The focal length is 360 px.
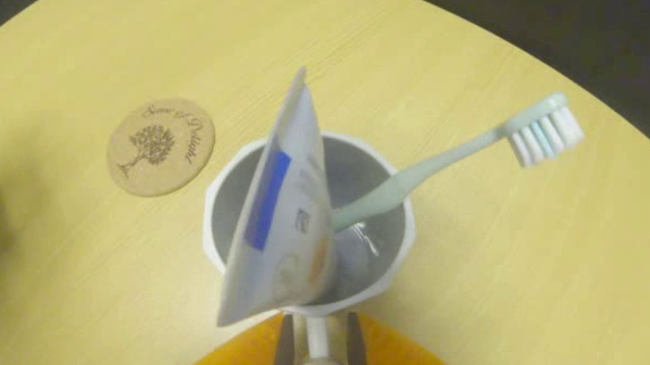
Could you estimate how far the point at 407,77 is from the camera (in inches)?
11.67

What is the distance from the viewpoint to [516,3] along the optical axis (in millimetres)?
337

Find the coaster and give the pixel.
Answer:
(161, 146)

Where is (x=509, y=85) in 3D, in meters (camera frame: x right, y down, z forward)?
(0.176, -0.105, 0.298)

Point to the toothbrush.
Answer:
[449,163]

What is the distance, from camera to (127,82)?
11.72 inches

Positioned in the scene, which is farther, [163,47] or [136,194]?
[163,47]

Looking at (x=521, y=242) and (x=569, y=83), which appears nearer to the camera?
(x=521, y=242)

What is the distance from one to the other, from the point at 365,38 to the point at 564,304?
1.028 ft

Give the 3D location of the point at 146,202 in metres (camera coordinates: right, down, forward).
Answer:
(-0.127, 0.016, 0.233)

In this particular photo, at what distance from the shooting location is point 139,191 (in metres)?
0.237

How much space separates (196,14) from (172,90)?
0.144 meters

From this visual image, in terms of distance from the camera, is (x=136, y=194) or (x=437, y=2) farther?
(x=437, y=2)

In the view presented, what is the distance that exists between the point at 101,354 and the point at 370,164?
0.705ft

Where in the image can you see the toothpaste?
[275, 217]

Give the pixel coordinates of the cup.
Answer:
(384, 266)

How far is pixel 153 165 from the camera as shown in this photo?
248 millimetres

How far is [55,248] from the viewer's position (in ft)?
0.692

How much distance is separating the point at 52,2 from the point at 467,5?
0.662 m

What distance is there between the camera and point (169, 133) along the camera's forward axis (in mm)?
264

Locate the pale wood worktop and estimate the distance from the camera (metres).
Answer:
(58, 282), 0.197 metres

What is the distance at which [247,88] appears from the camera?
0.950 ft
